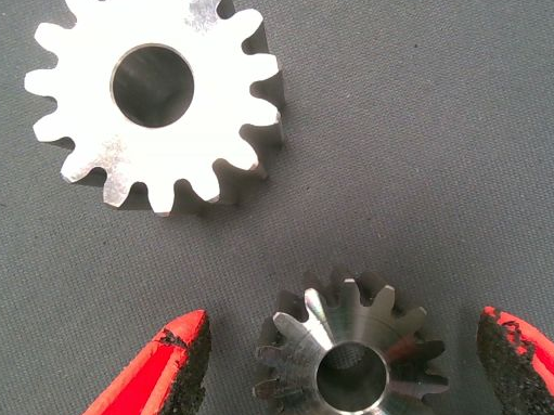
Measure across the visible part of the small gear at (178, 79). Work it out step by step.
Actual span ≈ 4.2 cm
Edge pixels: (56, 109), (274, 57)
Span in the image = √((274 - 56)² + (109 - 57)²) = 224 px
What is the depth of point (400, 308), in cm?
10.9
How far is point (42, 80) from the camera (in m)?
0.077
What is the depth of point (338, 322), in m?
0.086
